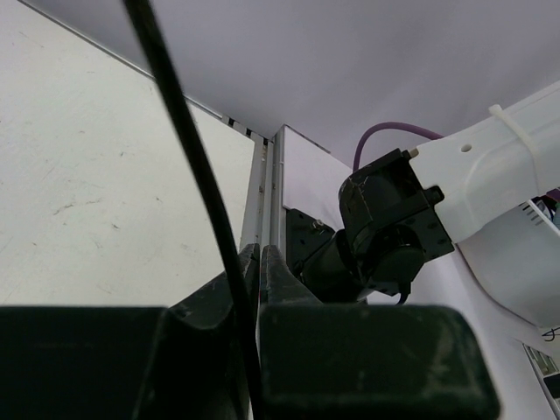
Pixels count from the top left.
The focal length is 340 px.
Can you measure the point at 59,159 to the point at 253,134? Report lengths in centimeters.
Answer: ~30 cm
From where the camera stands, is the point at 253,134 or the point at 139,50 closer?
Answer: The point at 139,50
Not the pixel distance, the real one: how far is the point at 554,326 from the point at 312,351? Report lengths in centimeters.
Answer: ~82 cm
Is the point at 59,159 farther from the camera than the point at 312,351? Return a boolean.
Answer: True
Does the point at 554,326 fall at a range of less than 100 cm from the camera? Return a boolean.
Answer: True
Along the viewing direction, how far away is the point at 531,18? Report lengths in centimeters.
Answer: ~43 cm
